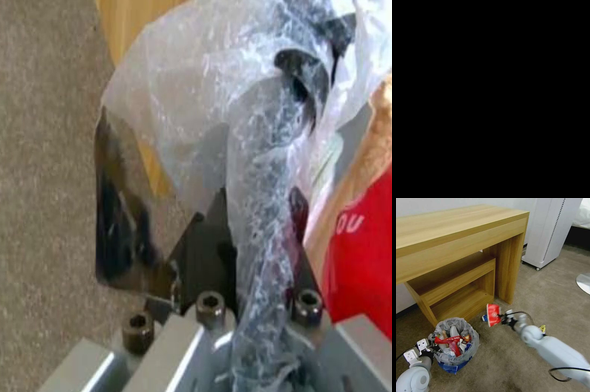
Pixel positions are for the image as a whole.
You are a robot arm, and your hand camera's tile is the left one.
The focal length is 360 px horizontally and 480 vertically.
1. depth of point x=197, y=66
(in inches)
4.7 inches.
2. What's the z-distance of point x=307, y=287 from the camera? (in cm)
10.4 centimetres.
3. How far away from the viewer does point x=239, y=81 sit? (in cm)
11.2 centimetres.
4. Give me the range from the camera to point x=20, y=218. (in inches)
14.3 inches.
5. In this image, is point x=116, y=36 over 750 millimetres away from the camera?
Nope.
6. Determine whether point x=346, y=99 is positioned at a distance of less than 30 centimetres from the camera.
Yep.
